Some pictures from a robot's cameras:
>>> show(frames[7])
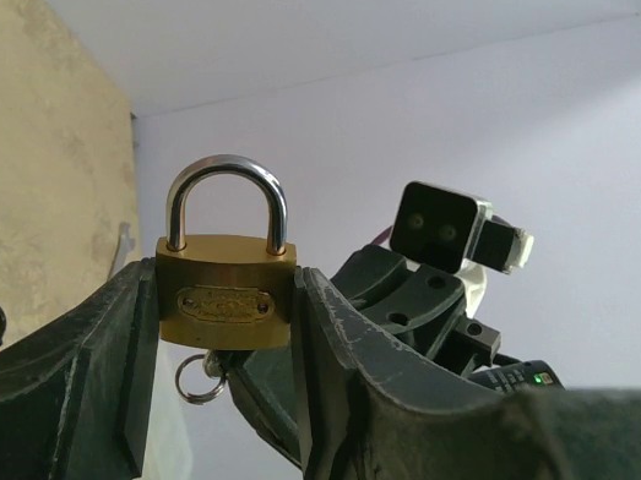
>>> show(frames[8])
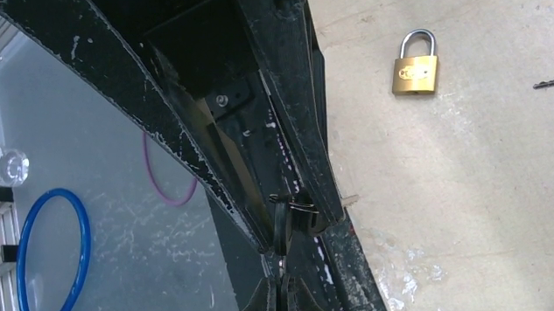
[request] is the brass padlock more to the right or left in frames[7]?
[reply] left
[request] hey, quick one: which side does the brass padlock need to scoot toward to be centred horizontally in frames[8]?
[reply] left
